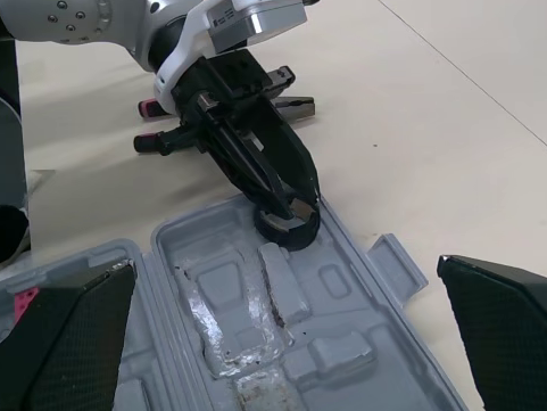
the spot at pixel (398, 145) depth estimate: 365 mm
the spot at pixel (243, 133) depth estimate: 301 mm
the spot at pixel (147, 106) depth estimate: 399 mm
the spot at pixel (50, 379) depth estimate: 59 mm
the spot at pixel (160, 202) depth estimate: 339 mm
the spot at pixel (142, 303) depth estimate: 272 mm
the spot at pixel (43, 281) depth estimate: 279 mm
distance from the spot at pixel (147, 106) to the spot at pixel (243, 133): 141 mm
